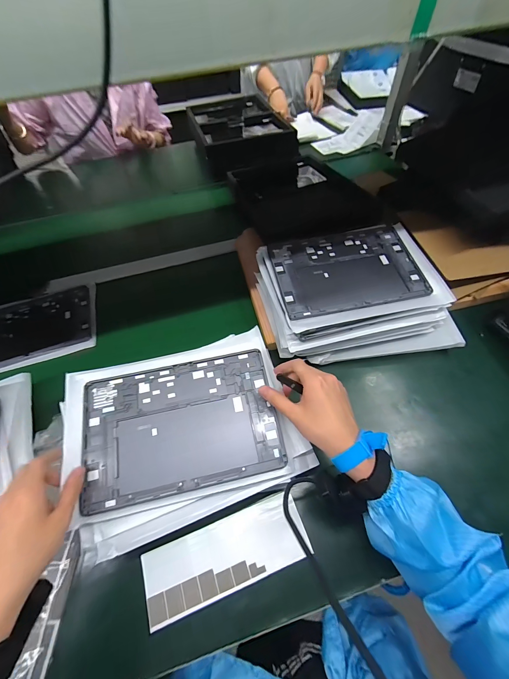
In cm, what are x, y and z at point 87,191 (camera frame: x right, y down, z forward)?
(-64.8, -57.3, 110.3)

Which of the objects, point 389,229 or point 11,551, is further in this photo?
point 389,229

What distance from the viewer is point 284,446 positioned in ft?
1.218

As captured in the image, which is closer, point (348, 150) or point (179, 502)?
point (179, 502)

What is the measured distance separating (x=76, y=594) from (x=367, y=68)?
84.98 inches

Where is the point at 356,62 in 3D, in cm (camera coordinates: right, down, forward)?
(52.8, -143.0, 147.1)

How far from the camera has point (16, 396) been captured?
0.472 m

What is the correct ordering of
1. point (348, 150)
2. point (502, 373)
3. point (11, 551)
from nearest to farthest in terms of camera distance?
point (11, 551)
point (502, 373)
point (348, 150)

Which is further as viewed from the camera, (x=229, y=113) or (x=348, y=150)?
(x=229, y=113)

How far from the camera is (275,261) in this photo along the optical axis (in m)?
0.528

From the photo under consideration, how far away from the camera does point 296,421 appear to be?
0.351m

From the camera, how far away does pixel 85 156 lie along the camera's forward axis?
3.452 ft

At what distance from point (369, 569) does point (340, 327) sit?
0.339 metres

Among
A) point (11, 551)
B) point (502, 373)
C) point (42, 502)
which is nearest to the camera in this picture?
point (11, 551)

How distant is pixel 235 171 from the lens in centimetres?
89.0

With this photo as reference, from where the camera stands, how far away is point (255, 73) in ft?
3.713

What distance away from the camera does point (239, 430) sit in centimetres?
38.8

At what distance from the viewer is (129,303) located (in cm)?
74.8

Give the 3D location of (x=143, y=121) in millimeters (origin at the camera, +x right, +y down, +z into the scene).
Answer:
(-438, -857, 1120)

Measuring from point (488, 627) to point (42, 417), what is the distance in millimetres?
623

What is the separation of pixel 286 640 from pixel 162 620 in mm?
234

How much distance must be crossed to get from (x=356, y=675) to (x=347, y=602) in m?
0.089

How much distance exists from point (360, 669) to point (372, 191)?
0.913 meters
